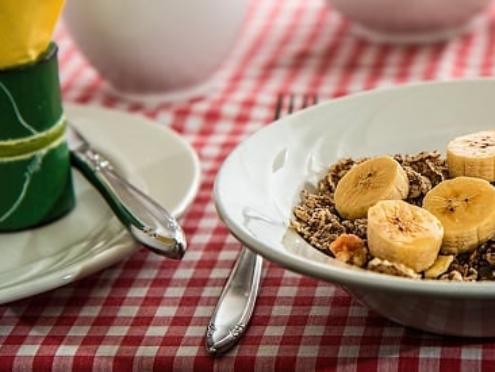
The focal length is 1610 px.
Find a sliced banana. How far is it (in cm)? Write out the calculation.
Location: (464, 213)
Endpoints: (452, 179), (476, 245)
Span in pixels = sqrt((476 - 452)^2 + (245 - 179)^2) = 70 px
Physical span: about 2.9 cm
Depth = focal length * physical span / span in pixels = 1610 * 2.9 / 70 = 66.7 cm
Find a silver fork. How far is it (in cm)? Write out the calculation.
Location: (244, 271)
Endpoints: (217, 355), (295, 98)
Span in pixels = sqrt((295 - 217)^2 + (355 - 98)^2) = 269 px
Physical span: about 11.6 cm
Depth = focal length * physical span / span in pixels = 1610 * 11.6 / 269 = 69.4 cm
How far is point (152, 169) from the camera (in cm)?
81.9
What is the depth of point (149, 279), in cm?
73.6
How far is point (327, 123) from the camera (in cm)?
75.9
